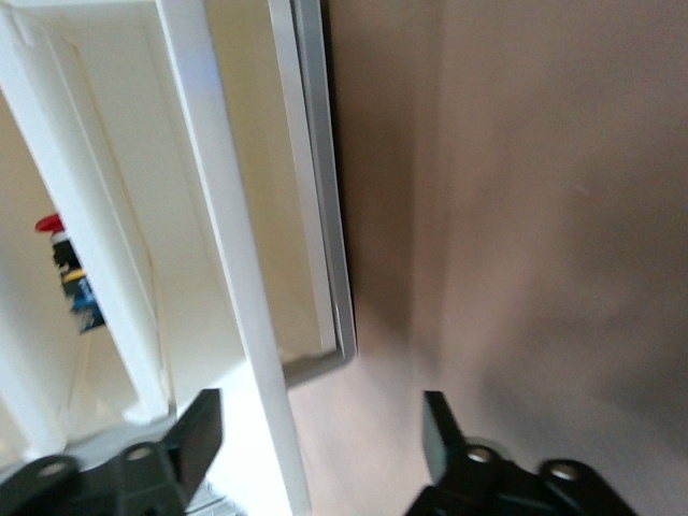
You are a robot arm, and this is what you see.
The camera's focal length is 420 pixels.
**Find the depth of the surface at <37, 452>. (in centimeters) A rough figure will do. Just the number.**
27

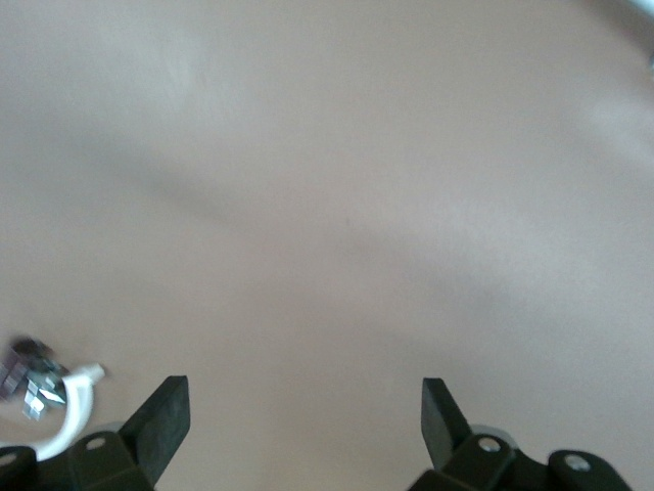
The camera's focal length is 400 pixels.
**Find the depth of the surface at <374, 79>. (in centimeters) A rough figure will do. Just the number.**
37

